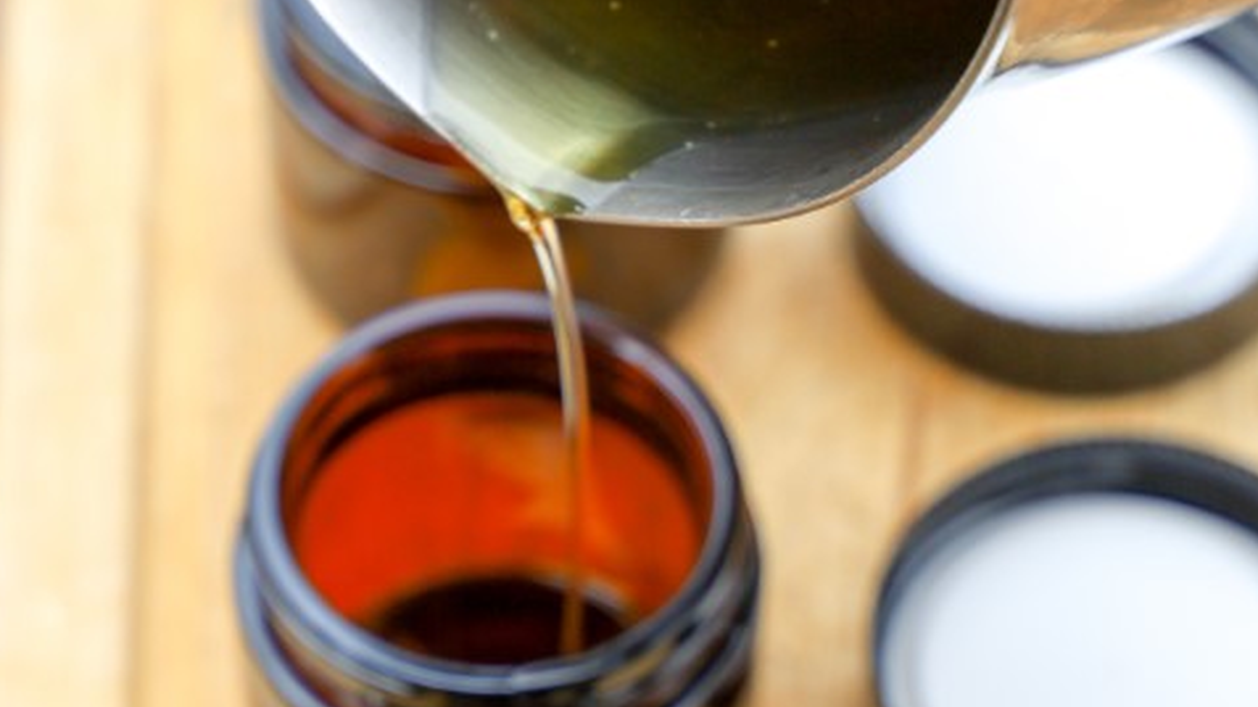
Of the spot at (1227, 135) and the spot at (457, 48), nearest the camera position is the spot at (457, 48).
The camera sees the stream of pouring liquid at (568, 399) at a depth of 59.5 cm.
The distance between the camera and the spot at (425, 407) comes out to 63.0 cm.
